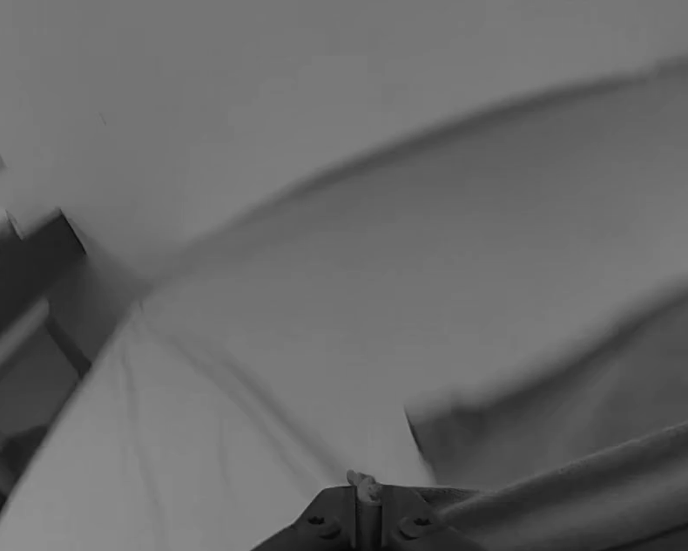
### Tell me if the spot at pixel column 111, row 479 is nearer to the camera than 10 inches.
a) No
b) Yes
a)

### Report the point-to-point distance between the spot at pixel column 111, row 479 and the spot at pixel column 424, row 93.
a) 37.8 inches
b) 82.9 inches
a)

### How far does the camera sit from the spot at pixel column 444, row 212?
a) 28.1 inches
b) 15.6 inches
a)

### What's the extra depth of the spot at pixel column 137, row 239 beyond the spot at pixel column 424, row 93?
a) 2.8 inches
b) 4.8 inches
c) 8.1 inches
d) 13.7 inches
c)

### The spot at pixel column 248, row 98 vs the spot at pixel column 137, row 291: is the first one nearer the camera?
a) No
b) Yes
b)

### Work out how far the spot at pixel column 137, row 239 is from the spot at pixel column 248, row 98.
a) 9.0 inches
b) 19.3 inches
b)

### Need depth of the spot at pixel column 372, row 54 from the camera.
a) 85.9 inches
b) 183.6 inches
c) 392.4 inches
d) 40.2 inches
d)

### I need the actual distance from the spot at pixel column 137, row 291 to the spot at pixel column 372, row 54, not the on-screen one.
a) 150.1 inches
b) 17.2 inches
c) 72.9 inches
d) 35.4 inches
d)

